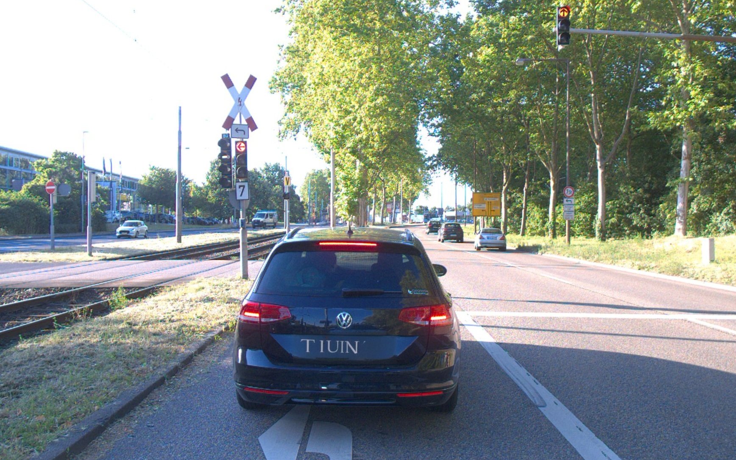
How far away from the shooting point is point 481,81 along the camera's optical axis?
4773 cm

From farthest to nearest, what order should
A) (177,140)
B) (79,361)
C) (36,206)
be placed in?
(36,206), (177,140), (79,361)

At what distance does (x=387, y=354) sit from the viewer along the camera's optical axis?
15.4 ft

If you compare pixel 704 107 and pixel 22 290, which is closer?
pixel 22 290

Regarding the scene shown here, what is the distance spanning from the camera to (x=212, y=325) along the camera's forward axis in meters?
9.12

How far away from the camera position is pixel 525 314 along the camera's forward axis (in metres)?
11.5

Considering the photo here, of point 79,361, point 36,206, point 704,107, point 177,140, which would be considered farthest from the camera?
point 36,206

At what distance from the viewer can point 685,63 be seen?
30019 mm

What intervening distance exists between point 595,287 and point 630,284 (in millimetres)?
1738

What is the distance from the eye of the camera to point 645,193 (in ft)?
162

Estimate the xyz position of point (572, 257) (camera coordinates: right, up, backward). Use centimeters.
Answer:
(931, -117, -3092)

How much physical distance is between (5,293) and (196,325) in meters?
8.31

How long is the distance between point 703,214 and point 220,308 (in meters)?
38.7

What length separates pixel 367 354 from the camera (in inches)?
188

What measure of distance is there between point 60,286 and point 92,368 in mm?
10275

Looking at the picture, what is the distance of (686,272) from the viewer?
20.2m

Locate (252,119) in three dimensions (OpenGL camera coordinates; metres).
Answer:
(-2.96, 2.69, -17.61)

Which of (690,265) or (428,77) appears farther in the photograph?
(428,77)

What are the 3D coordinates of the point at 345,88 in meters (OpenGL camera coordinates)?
(-1.21, 7.19, -36.48)

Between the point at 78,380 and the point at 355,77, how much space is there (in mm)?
29830

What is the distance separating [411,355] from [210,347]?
3.95 m

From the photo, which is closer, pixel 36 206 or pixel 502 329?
pixel 502 329

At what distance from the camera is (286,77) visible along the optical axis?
57.5m
